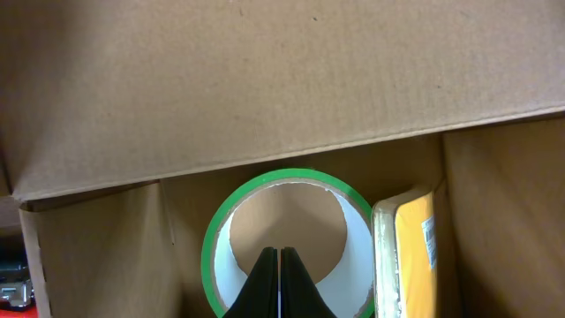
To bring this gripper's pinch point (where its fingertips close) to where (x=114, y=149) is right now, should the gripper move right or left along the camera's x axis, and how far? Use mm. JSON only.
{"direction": "left", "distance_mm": 48}

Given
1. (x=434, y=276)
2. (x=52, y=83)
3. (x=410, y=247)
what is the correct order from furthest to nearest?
(x=434, y=276)
(x=410, y=247)
(x=52, y=83)

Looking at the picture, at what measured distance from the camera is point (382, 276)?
123 mm

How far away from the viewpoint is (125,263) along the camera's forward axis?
128 mm

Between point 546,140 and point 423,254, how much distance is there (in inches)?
2.71

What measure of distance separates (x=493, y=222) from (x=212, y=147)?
14.2cm

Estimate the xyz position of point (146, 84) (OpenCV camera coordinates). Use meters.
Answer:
(-0.040, -0.022, 0.082)

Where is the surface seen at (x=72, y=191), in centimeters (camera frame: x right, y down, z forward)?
(-6.2, 0.9, 8.3)

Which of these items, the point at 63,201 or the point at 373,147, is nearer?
the point at 63,201

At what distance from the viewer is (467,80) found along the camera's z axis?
0.09 m

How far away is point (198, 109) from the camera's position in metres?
0.08

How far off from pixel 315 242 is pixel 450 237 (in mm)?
89

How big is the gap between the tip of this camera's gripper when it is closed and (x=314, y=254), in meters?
0.10

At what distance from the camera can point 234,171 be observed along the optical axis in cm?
18.1

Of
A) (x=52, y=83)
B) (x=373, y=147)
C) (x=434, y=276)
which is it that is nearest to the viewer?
(x=52, y=83)

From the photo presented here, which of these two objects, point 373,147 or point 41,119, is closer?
point 41,119

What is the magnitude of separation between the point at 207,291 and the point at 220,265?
0.02 meters

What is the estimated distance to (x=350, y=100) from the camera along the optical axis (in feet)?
0.28

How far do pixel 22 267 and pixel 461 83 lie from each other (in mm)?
243

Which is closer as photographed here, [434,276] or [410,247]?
[410,247]

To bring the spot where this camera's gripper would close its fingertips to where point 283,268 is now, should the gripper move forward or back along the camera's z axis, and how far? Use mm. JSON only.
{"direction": "back", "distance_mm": 18}

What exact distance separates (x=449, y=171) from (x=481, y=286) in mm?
67

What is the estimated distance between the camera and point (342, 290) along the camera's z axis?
166 millimetres

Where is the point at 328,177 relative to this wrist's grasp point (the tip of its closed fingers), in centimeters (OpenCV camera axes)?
(2.2, -2.6, 3.9)

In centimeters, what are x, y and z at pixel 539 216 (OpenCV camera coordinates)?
(10.5, 2.3, 11.6)

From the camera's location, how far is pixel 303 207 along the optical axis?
0.607 feet

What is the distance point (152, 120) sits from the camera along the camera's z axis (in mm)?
83
